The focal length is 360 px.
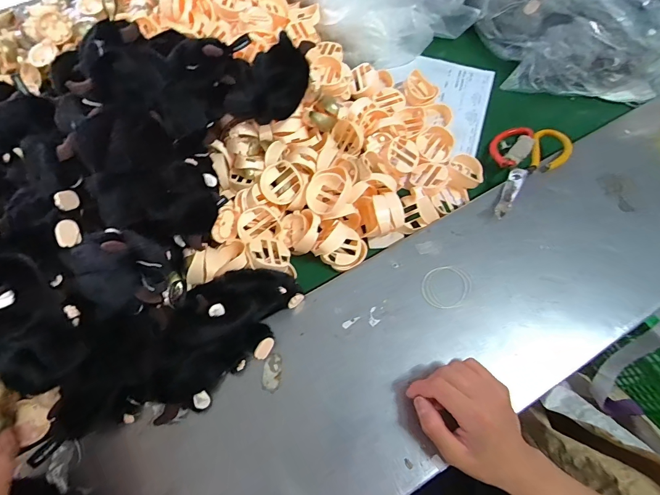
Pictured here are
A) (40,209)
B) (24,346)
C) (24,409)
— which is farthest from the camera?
(24,409)

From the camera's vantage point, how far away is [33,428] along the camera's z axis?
1.360 ft

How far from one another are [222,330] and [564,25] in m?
0.687

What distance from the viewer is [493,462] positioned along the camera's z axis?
0.338 metres

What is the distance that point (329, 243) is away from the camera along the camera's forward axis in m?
0.469

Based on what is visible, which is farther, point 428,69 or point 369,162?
point 428,69

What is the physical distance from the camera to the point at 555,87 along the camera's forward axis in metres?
0.621

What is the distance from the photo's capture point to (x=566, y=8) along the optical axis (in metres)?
0.583

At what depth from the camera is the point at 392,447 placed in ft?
1.278

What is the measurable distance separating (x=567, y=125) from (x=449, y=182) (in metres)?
0.378

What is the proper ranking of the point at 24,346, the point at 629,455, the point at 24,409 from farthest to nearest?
the point at 629,455 > the point at 24,409 > the point at 24,346

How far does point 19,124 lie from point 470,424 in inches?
23.97

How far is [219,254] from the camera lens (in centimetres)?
47.4

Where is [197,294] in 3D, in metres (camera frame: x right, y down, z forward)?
(-0.153, 0.055, 0.415)

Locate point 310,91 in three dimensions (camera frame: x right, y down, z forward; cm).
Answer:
(-2.8, -22.9, 52.9)

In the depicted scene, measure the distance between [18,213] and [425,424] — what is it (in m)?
0.462

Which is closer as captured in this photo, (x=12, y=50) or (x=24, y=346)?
(x=24, y=346)

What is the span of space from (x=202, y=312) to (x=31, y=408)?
23.8 cm

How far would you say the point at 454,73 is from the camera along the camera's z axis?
2.158 feet

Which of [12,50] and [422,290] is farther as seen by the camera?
[12,50]

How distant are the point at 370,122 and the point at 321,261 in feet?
0.792

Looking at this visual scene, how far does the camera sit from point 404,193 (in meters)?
0.554

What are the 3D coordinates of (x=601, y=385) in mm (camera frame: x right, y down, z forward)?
(502, 256, 676)
